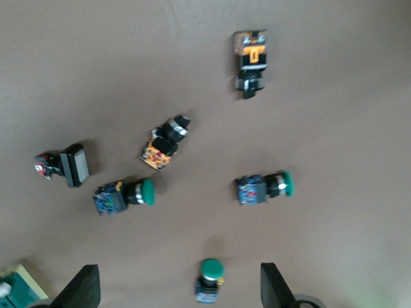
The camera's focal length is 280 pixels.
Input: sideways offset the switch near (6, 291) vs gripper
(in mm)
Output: Left: 272 mm
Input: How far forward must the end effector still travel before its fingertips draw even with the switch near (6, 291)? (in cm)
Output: 22.7 cm
